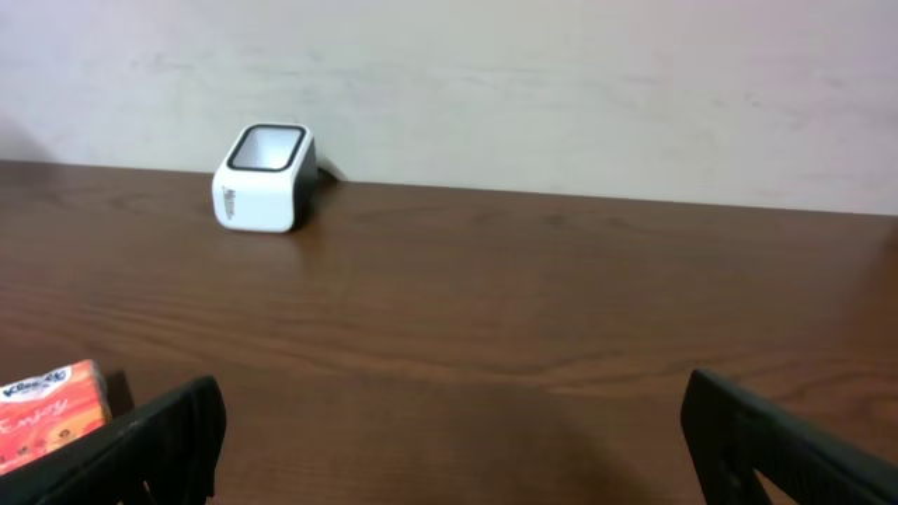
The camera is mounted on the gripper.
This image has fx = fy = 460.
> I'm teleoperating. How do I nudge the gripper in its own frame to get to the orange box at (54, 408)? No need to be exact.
left by 9 in, down by 5 in, forward by 5 in
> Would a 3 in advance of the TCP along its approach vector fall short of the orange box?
yes
